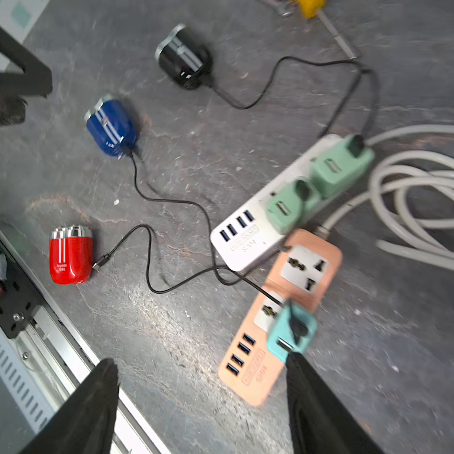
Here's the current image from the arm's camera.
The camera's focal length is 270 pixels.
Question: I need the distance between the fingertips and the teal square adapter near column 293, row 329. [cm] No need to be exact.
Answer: 13 centimetres.

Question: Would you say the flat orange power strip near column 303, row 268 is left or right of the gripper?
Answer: Right.

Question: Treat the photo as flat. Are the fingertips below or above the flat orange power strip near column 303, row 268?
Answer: Below.

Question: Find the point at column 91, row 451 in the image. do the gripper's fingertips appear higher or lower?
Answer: Higher.

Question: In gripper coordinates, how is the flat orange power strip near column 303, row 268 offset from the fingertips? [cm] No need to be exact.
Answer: 10 centimetres right, then 5 centimetres down, then 15 centimetres forward.

